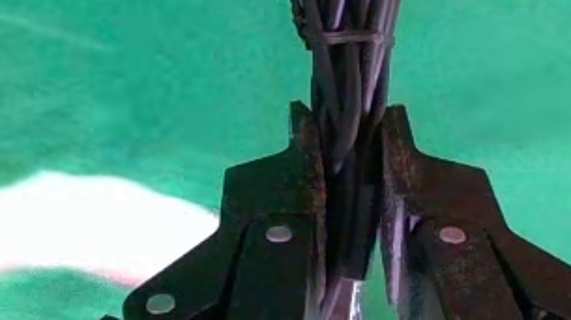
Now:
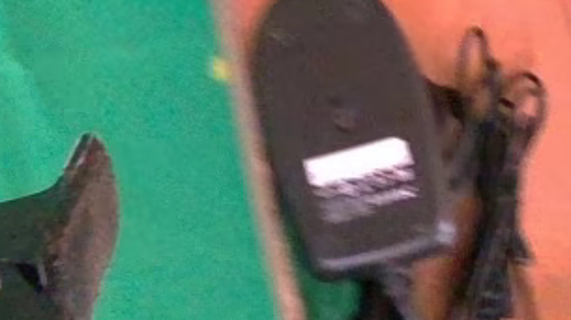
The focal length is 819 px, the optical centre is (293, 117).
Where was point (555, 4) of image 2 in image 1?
out of view
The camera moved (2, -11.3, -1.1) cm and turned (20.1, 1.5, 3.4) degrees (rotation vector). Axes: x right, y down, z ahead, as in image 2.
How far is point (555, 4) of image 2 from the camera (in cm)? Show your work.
Match in image 1: out of view, so can't triangulate
Estimated depth: about 38.7 cm
